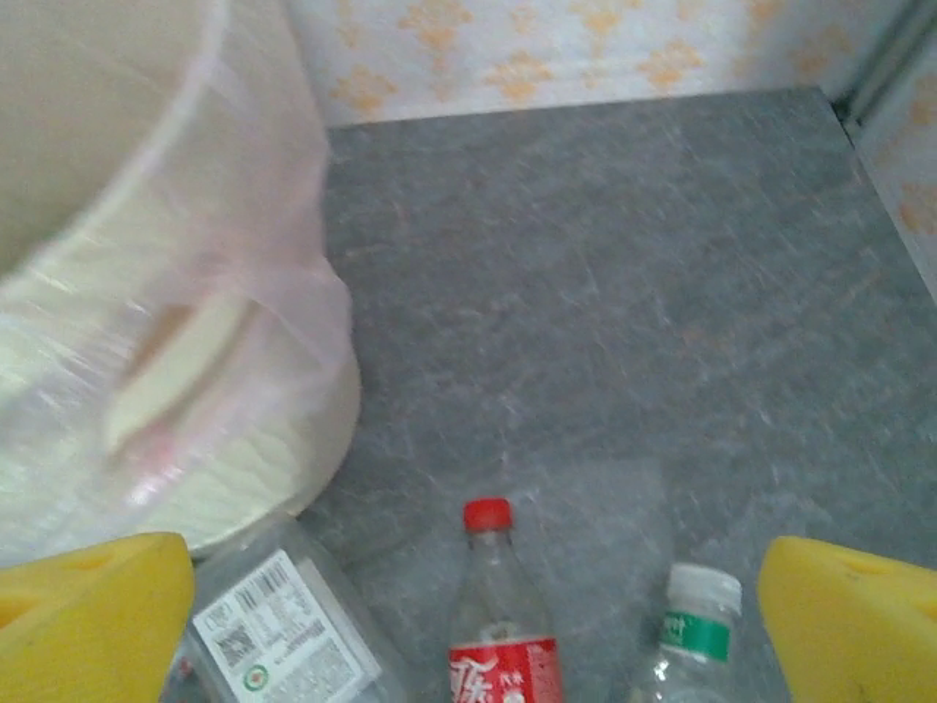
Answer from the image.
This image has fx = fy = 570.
Starting at the white-capped bottle at [688, 670] in the picture, which direction, right or left, leads horizontally to the red-labelled bottle at [502, 643]?
Answer:
left
Which side of the red-labelled bottle at [502, 643], right or left in the camera view, faces away from the white-capped bottle at [688, 670]?
Answer:
left
